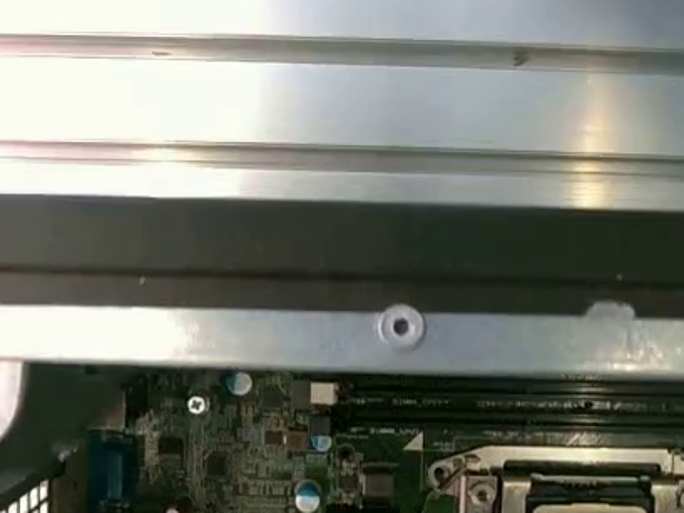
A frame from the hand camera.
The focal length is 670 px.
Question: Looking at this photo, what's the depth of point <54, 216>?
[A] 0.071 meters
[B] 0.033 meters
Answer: A

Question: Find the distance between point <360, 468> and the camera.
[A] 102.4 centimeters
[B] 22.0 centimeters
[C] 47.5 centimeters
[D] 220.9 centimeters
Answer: B

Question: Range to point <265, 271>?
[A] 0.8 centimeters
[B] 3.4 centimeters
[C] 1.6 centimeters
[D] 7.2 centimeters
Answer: D

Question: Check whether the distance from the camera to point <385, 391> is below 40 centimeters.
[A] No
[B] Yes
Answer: B

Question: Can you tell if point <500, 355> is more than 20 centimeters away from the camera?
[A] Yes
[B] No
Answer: B

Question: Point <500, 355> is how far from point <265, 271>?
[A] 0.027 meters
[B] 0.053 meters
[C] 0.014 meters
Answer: A

